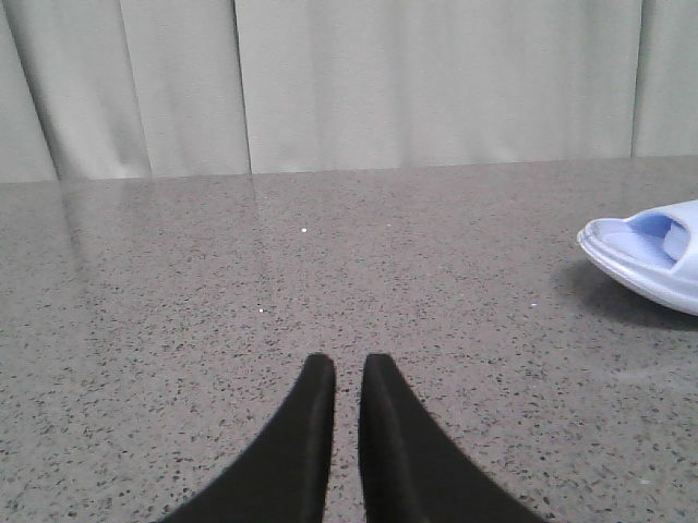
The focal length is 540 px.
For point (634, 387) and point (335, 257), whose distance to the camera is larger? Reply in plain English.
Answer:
Point (335, 257) is more distant.
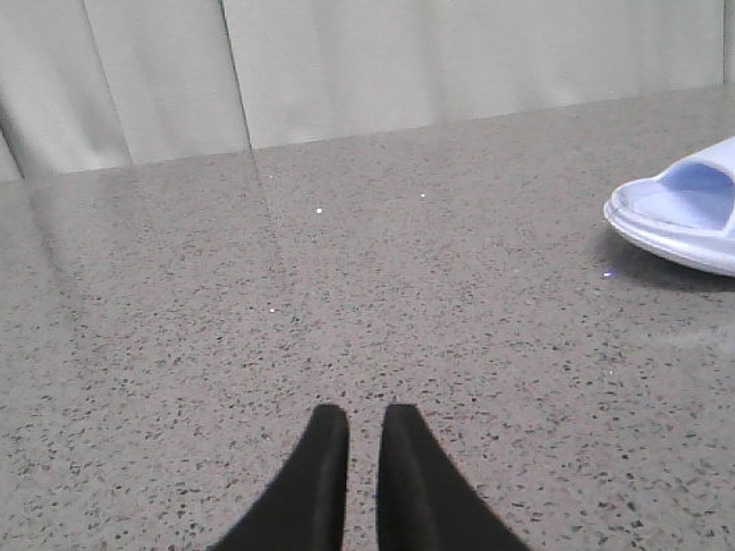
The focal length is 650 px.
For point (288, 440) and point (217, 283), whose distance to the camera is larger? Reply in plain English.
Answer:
Point (217, 283) is more distant.
